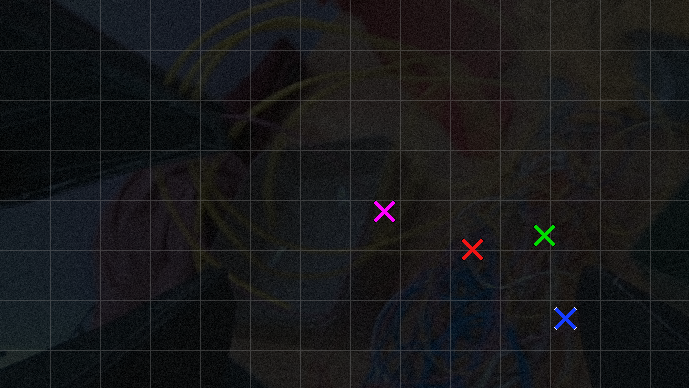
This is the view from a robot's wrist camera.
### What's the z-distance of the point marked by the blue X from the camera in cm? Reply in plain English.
41.6 cm.

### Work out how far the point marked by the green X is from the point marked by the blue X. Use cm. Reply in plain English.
Roughly 5.8 cm in a straight line.

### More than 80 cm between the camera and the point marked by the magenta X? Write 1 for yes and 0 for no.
0

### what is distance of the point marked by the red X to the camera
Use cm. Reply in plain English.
46.7 cm or so.

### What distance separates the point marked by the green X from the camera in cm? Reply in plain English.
I'd estimate 43.1 cm.

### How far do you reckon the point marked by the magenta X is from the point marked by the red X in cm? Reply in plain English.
Approximately 10.4 cm.

